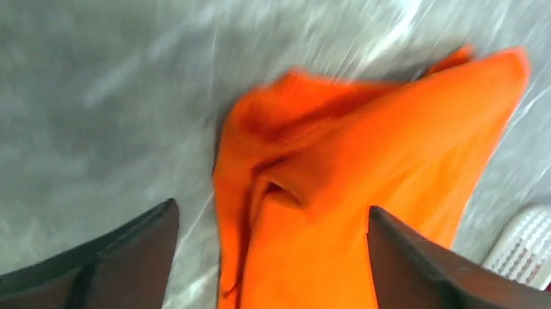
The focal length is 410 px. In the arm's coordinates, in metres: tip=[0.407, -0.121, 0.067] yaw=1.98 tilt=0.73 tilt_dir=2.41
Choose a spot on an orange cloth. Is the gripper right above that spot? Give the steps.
Orange cloth: at (316, 150)
Where the gripper would land: (196, 146)
Error right in the image ≈ 0.048 m
Error up in the image ≈ -0.007 m
Image right, in the arm's axes = (cos(yaw), sin(yaw)) = (cos(1.98), sin(1.98)) = (-0.398, 0.917)
Image up, in the arm's axes = (-sin(yaw), cos(yaw)) = (-0.917, -0.398)
Move = error right × image right + error up × image up = 0.048 × (-0.398, 0.917) + (-0.007) × (-0.917, -0.398) = (-0.013, 0.047) m
Target = tip + move = (0.407, -0.121) + (-0.013, 0.047) = (0.394, -0.074) m
Distance to move = √((-0.013)² + 0.047²) = 0.049 m
Lined up (within 0.02 m)? 0.049 ≥ 0.02, so no
